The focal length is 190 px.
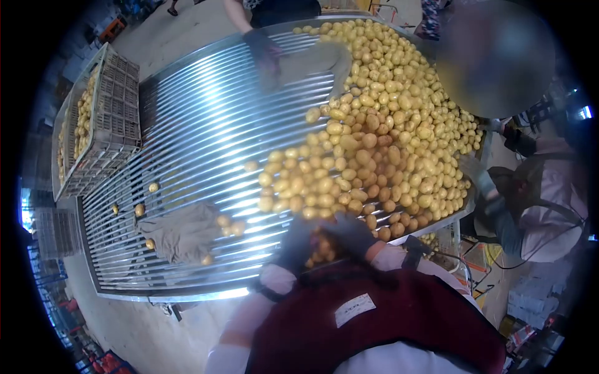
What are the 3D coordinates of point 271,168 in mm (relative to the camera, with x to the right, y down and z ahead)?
(-112, -68, 545)

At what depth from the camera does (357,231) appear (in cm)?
43.5

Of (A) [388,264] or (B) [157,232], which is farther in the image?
(B) [157,232]

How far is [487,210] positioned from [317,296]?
63.6cm

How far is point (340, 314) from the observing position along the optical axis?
0.24m

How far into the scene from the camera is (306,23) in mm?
597

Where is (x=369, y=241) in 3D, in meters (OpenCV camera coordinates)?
(0.137, 0.115, 0.421)

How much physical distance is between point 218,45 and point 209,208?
2.225ft

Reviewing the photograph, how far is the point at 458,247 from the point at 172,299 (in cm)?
129.2

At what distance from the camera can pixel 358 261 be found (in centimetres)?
43.2

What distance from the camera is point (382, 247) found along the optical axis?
40.5cm

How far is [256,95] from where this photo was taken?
592 mm

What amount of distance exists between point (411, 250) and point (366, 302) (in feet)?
0.68

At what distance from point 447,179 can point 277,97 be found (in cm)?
65.8

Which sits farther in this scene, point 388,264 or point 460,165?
point 460,165

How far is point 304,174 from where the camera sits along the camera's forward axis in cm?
53.7

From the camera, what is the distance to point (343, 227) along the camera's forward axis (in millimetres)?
457

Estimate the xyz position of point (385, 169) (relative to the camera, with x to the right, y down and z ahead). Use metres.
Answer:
(0.228, -0.068, 0.548)

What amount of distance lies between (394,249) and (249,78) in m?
0.72

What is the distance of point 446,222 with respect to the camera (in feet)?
1.69
